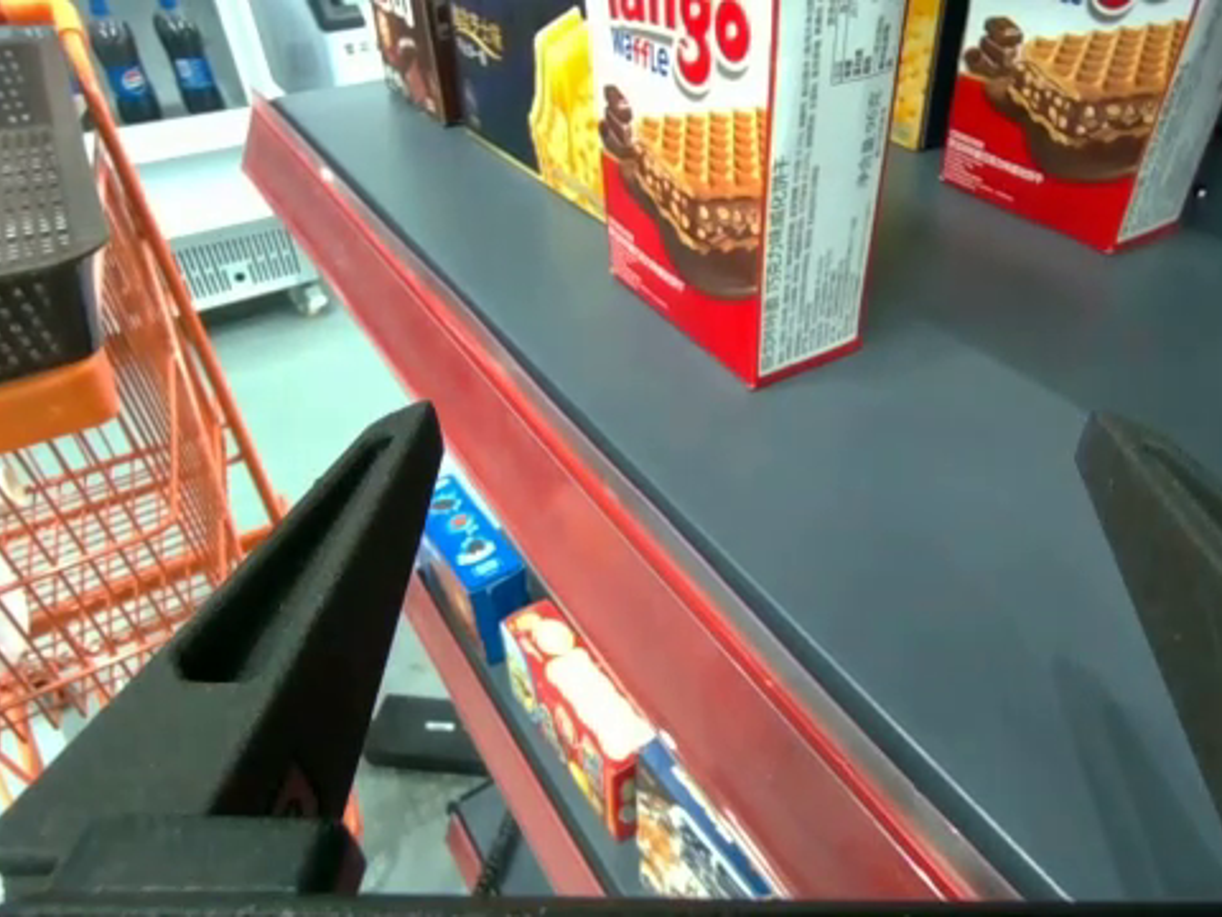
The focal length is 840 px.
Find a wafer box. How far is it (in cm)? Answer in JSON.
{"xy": [1093, 85], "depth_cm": 34.8}
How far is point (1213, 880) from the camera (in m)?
0.159
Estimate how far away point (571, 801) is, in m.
0.502
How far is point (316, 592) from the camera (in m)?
0.087
